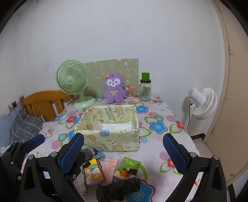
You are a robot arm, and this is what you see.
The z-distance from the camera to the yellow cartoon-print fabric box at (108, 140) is 26.6 centimeters.
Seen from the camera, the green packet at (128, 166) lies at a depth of 22.3 centimeters.
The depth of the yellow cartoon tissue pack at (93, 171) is 20.3 centimeters.
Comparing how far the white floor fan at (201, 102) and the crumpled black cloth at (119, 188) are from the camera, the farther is the white floor fan.
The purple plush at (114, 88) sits 61.4 centimeters from the camera.
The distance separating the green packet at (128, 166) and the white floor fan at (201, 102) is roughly 72.1 centimeters.
